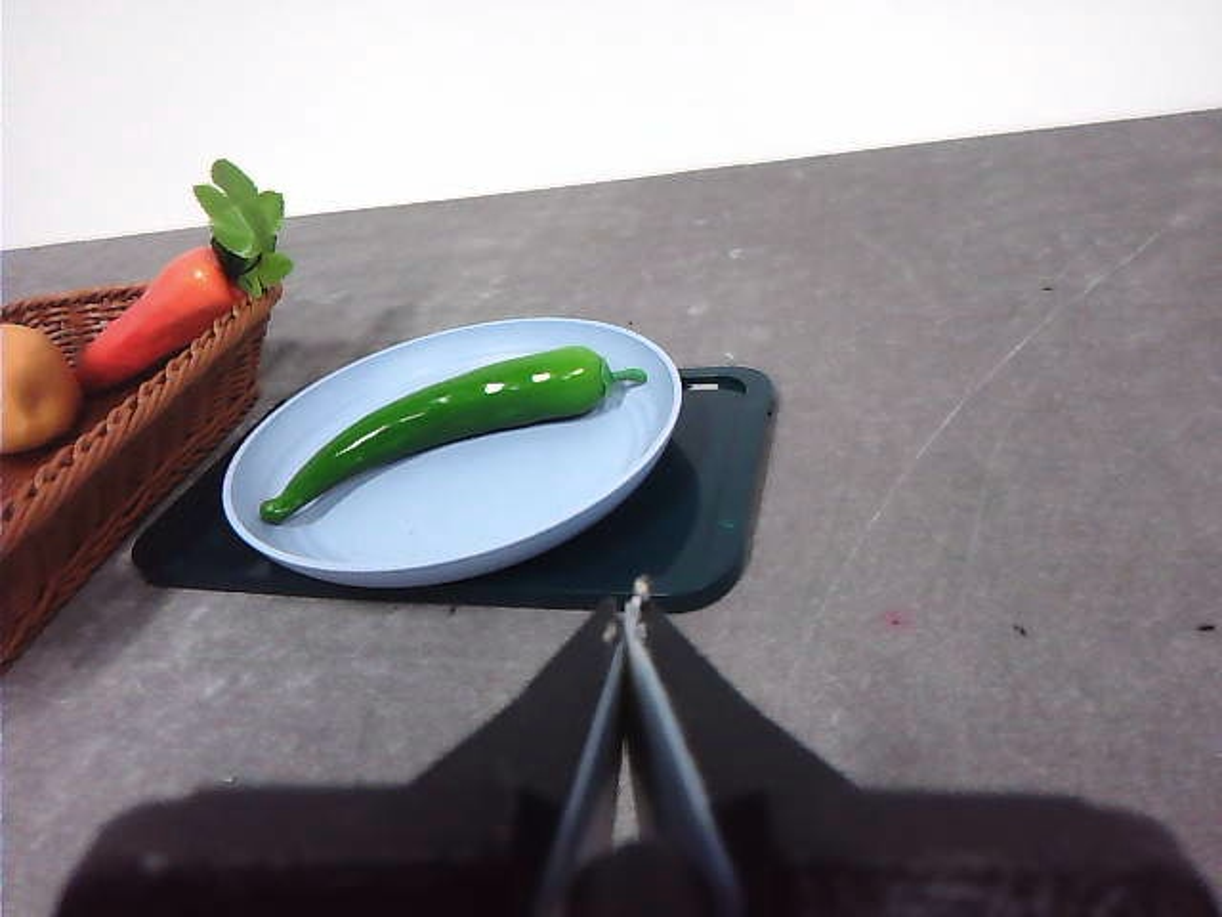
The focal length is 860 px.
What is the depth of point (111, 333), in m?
0.469
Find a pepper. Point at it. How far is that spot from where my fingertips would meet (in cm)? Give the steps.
Where the fingertips would meet: at (633, 662), depth ≈ 12.3 cm
Pepper: at (449, 423), depth ≈ 39.5 cm
Ahead = object depth − fingertip depth = 39.5 − 12.3 = 27.2 cm
Right of the fingertips ≈ -8.2 cm
Down from the fingertips ≈ -4.5 cm
Total distance = √(ahead² + right² + down²) = √(27.2² + (-8.2)² + (-4.5)²) = 28.8 cm
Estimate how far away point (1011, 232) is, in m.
0.510
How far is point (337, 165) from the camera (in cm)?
75.9
